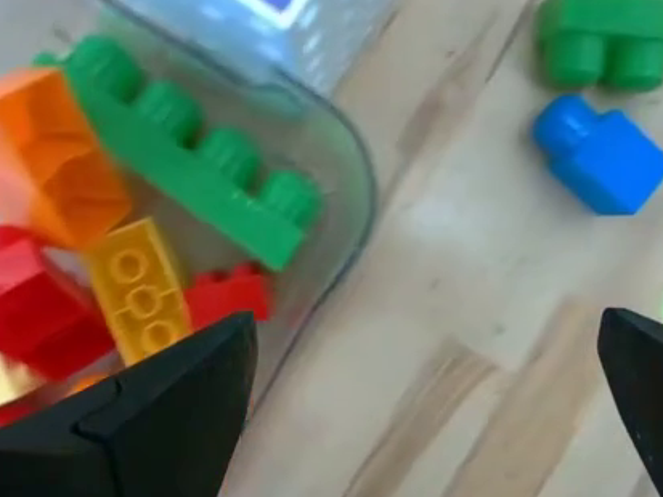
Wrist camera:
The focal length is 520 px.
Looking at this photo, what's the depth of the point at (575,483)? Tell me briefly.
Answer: Looks like 256 millimeters.
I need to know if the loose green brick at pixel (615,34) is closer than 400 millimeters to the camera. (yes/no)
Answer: yes
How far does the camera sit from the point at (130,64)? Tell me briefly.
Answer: Looks like 229 millimeters.
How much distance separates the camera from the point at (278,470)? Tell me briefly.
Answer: Somewhere near 257 millimeters.
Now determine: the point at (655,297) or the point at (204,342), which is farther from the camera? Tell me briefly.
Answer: The point at (655,297), I'd say.
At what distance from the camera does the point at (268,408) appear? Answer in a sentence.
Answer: I'd say 256 millimeters.
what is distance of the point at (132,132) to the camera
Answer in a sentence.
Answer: I'd estimate 216 millimeters.
